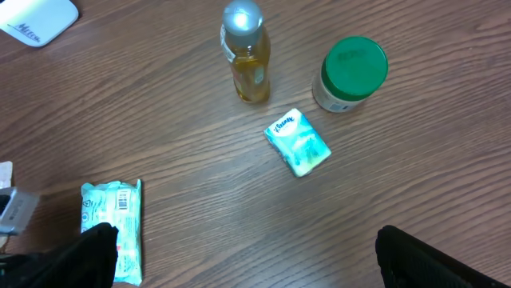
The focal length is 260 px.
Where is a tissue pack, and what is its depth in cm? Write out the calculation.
Location: (297, 142)
Edge pixels: (279, 119), (315, 166)
Span in the image = sqrt((315 - 279)^2 + (166 - 119)^2) = 59 px
Real span: about 7.3 cm
Depth = focal length * real span / span in the image = 260 * 7.3 / 59 = 32.2 cm
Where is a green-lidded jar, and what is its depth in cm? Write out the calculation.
Location: (351, 73)
Edge pixels: (328, 54), (369, 95)
Span in the image = sqrt((369 - 328)^2 + (95 - 54)^2) = 58 px
Real span: about 6.1 cm
Depth = focal length * real span / span in the image = 260 * 6.1 / 58 = 27.3 cm
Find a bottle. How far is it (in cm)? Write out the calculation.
Location: (246, 51)
Edge pixels: (226, 57), (270, 44)
Span in the image = sqrt((270 - 226)^2 + (57 - 44)^2) = 46 px
Real span: about 4.2 cm
Depth = focal length * real span / span in the image = 260 * 4.2 / 46 = 23.7 cm
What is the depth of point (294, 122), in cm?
32.4
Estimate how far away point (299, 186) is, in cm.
34.2
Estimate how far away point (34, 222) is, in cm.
35.4
